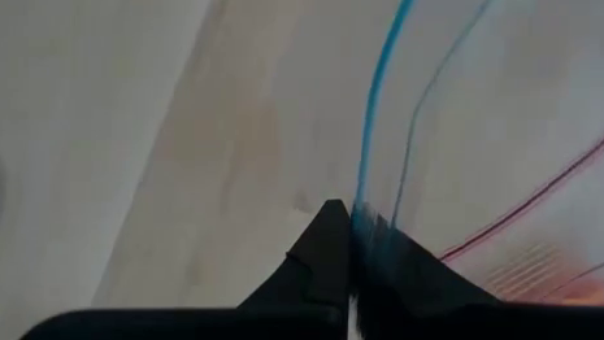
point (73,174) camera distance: 23.0 cm
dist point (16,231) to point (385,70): 22.5 cm
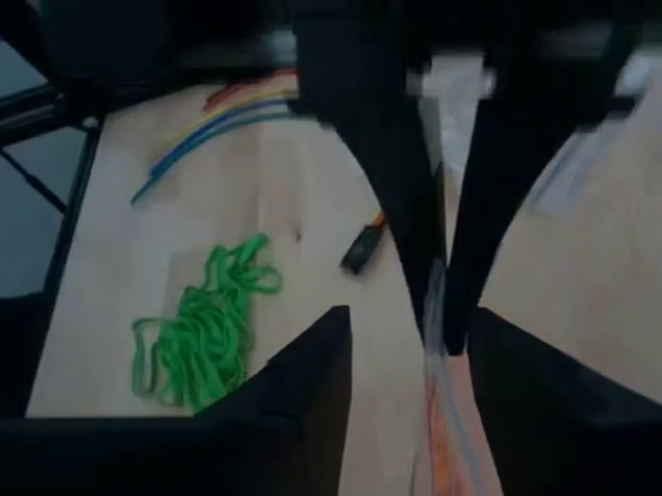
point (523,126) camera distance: 9.2 cm
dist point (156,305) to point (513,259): 29.2 cm
